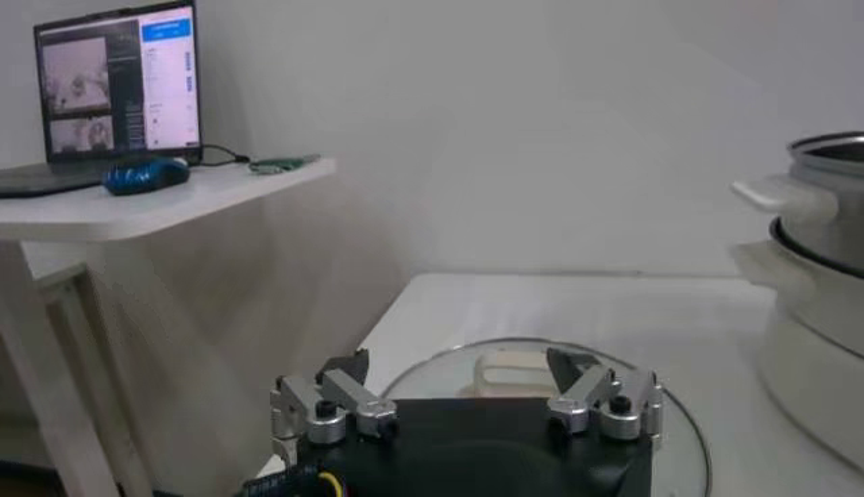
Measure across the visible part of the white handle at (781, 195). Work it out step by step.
True size ≈ 7.7 cm
Edge pixels: (738, 182), (836, 213)
Size in pixels = √((836 - 738)² + (213 - 182)²) = 103 px
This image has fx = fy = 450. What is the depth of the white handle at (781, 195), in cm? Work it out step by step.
Distance from the camera = focal length · true size / size in pixels = 450 · 7.7 / 103 = 33.6 cm
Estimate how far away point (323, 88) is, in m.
0.730
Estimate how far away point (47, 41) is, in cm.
80.9
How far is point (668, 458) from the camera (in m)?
0.345
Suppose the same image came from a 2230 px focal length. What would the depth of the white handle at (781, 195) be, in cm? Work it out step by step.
Distance from the camera = focal length · true size / size in pixels = 2230 · 7.7 / 103 = 166.7 cm
